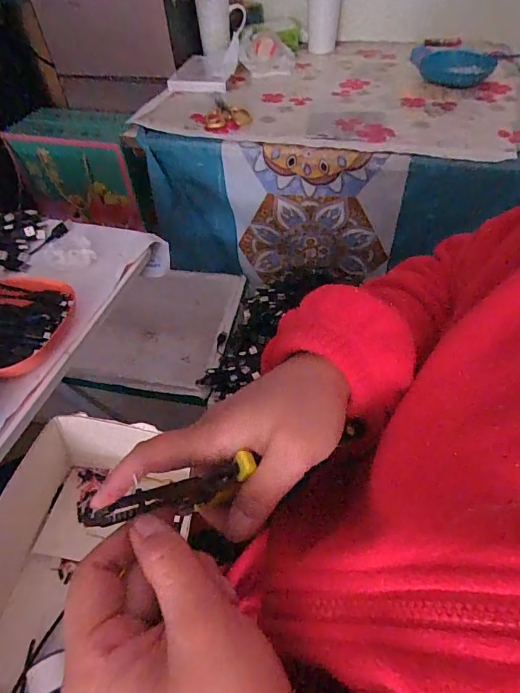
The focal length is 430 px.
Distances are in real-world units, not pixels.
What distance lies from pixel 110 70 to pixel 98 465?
3.360 ft

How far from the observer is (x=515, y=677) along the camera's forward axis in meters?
0.138

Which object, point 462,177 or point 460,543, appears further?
point 462,177

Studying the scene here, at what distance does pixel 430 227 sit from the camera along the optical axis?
0.788 meters

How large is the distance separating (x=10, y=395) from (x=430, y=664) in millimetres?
416

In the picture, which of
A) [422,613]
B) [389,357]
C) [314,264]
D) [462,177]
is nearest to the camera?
[422,613]

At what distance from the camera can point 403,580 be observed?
0.170 m

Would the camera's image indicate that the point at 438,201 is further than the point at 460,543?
Yes

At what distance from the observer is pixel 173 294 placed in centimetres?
104.7

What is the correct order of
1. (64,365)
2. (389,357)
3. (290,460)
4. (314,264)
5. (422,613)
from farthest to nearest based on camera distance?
(314,264), (64,365), (389,357), (290,460), (422,613)

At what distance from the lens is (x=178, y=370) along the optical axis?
1.123 meters

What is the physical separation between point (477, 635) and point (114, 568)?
0.474 feet

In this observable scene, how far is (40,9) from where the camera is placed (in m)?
0.915

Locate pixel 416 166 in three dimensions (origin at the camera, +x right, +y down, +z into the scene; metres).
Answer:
(0.250, -0.289, 0.688)

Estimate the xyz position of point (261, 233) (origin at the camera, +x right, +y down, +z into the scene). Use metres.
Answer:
(0.003, -0.232, 0.881)

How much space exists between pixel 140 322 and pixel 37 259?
0.514 metres

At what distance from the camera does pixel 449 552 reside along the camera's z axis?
165mm

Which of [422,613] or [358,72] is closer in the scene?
[422,613]

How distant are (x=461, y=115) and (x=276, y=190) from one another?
35.2 cm

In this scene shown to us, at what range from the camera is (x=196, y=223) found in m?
0.910

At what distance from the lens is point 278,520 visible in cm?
22.5

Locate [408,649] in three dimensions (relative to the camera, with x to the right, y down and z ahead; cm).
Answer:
(5.4, 11.1, 15.7)

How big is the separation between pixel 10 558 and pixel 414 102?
92.4cm
